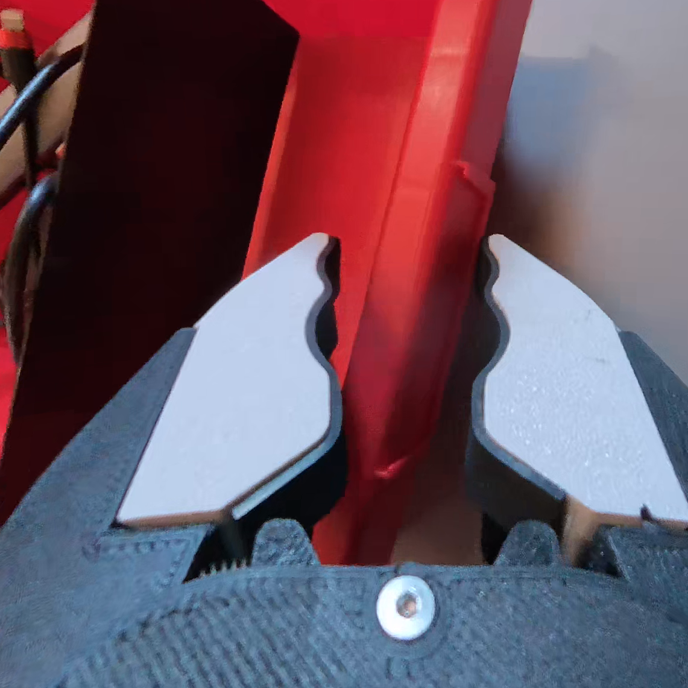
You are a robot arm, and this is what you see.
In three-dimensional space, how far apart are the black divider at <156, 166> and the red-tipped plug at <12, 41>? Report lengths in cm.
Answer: 6.0 cm
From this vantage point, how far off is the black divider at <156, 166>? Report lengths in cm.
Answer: 15.5 cm
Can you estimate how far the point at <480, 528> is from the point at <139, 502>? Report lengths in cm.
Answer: 12.2 cm
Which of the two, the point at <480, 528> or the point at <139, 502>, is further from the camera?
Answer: the point at <480, 528>
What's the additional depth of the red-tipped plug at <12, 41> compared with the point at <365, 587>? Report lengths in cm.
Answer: 9.9 cm
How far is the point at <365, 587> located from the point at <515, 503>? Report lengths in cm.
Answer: 2.7 cm
